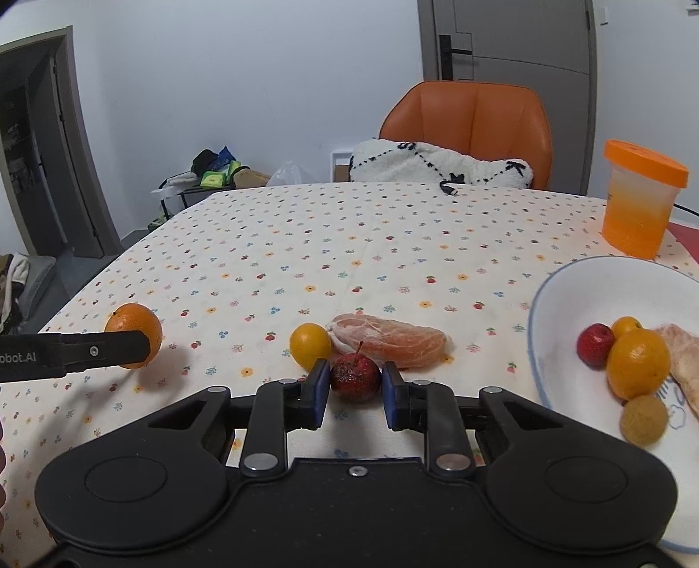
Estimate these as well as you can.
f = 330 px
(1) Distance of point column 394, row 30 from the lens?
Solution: Looks like 121.1 cm.
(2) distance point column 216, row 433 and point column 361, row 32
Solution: Best guess: 172.3 cm.
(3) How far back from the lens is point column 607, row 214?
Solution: About 26.8 cm from the camera.
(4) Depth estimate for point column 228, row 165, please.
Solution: That's 176.5 cm.
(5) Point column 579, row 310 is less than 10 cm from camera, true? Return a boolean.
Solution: False
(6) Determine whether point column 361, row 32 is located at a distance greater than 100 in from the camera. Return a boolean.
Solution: False
